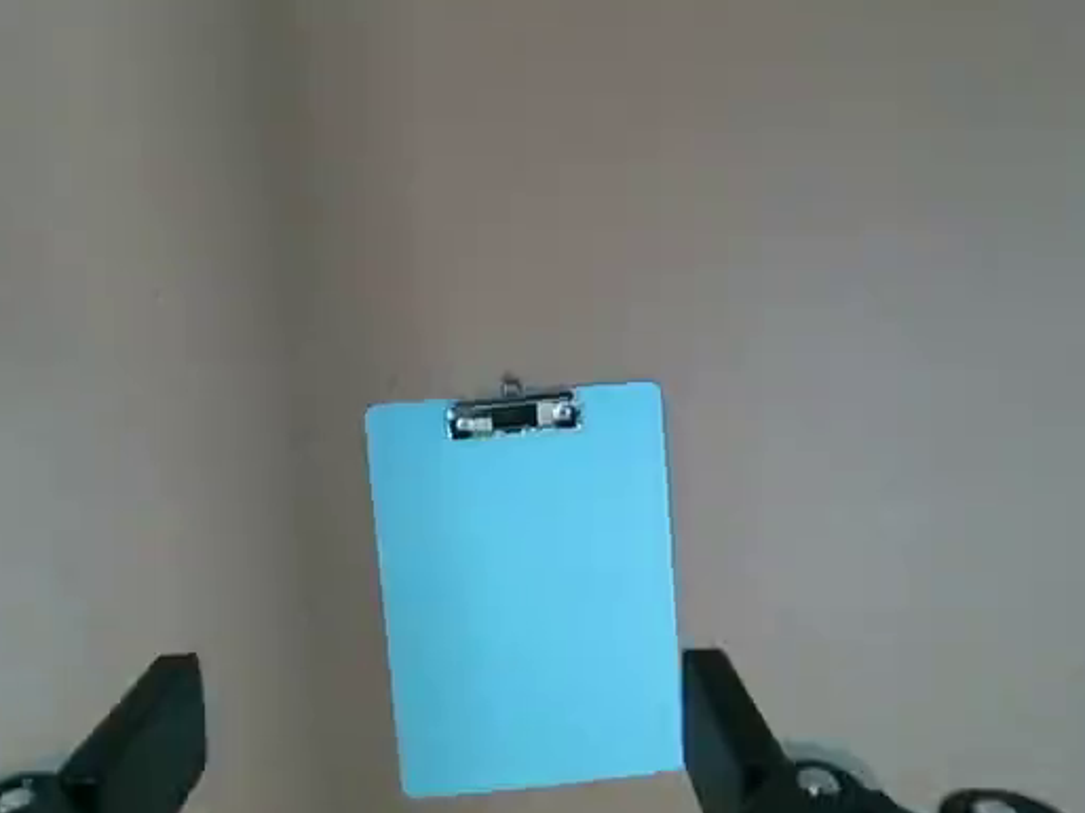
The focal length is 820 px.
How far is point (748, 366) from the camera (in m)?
0.61
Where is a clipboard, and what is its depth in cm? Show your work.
Location: (522, 503)
Opposite edges: (510, 378), (547, 786)
Size in pixels = √((547 - 510)² + (786 - 378)²) = 410 px
Physical size ≈ 31.8 cm
Depth = focal length × physical size / size in pixels = 820 × 31.8 / 410 = 63.6 cm
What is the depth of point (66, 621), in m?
0.61
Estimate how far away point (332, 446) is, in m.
0.61
